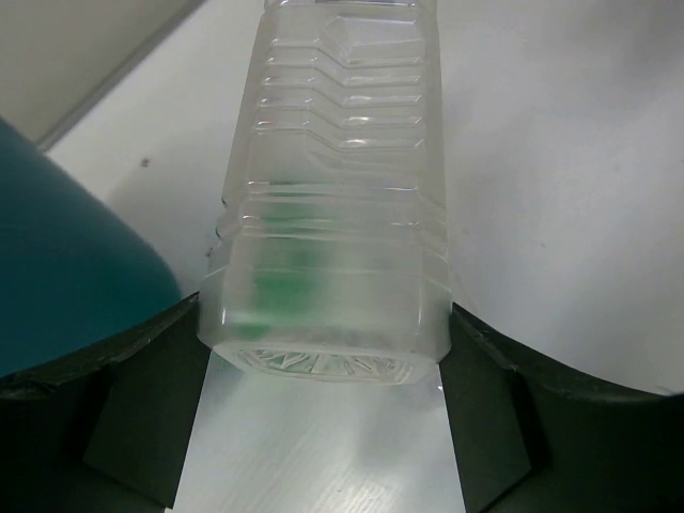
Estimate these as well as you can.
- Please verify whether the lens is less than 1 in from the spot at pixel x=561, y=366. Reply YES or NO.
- NO.
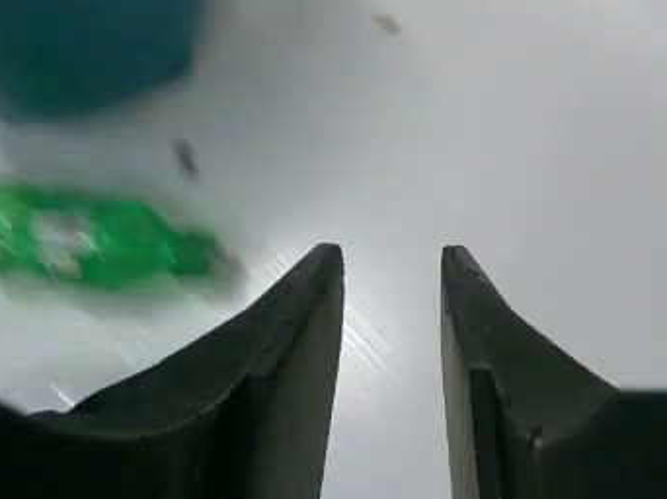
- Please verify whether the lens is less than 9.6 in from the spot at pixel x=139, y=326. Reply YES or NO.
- NO.
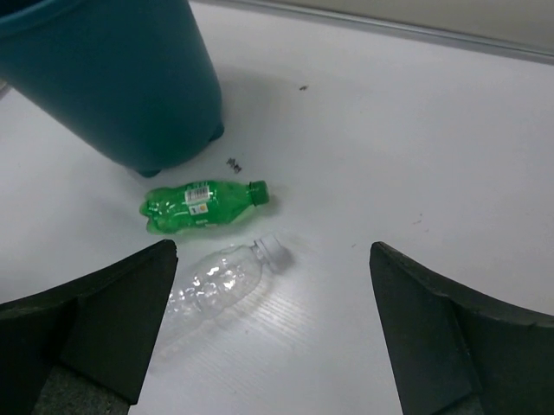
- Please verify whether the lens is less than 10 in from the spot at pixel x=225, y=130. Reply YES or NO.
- NO.
